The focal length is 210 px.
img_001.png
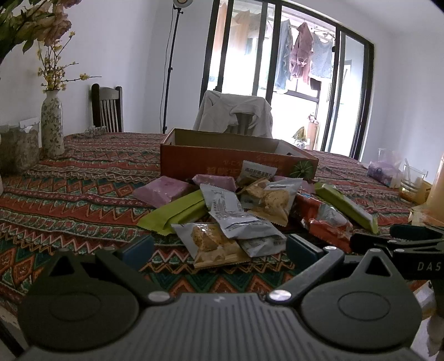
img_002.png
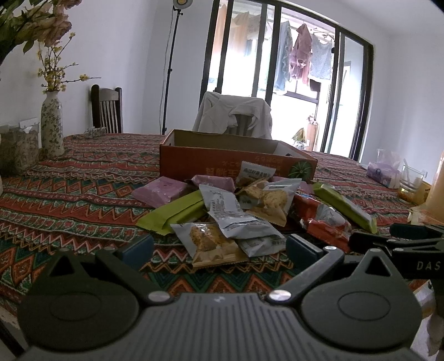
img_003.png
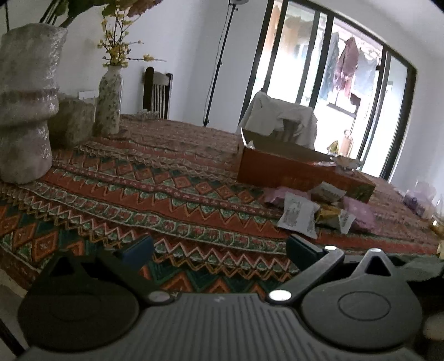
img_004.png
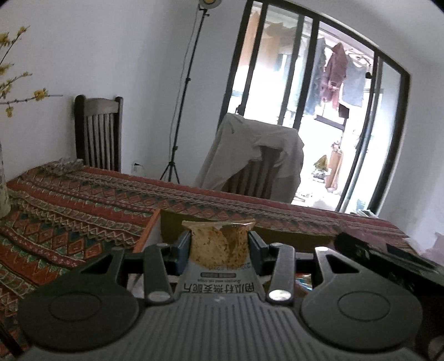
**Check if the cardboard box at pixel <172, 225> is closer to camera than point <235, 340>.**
Nope.

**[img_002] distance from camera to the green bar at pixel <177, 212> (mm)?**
257 millimeters.

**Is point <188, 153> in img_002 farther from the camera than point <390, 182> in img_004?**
Nope.

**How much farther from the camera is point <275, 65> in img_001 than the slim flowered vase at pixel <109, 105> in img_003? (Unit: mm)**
1566 millimeters.

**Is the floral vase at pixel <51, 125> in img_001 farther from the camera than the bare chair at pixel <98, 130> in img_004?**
Nope.

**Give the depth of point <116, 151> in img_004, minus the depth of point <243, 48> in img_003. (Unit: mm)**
-773 millimeters.

